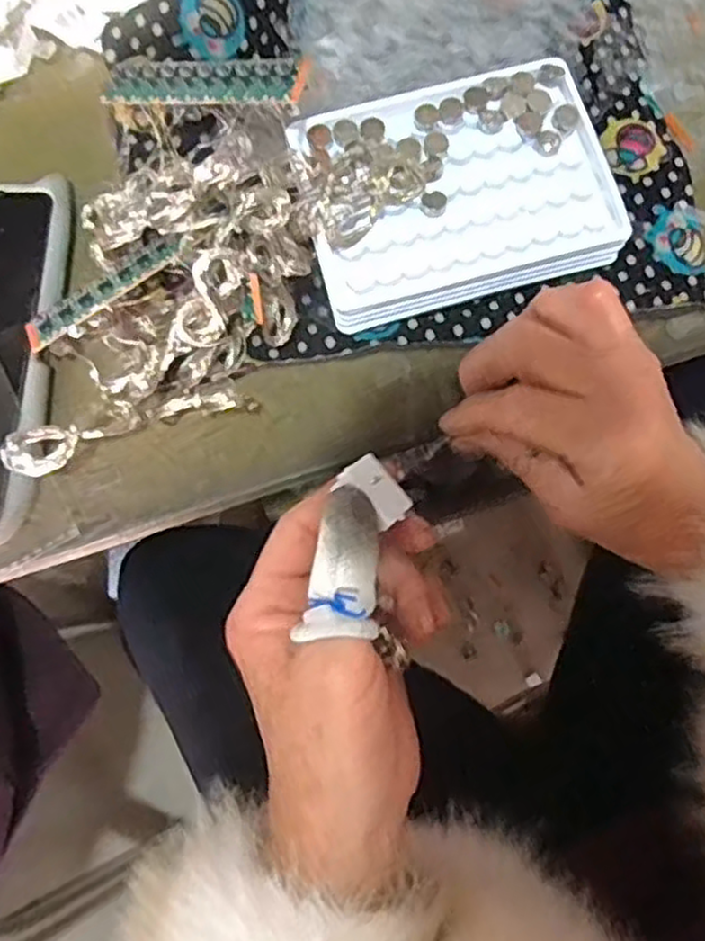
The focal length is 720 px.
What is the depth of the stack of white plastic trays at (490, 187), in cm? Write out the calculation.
Edges: (315, 244), (609, 165)
True size ≈ 13.7 cm
Size in the image = √((609 − 315)² + (244 − 165)²) = 304 px
Depth = focal length × true size / size in the image = 720 × 13.7 / 304 = 32.4 cm
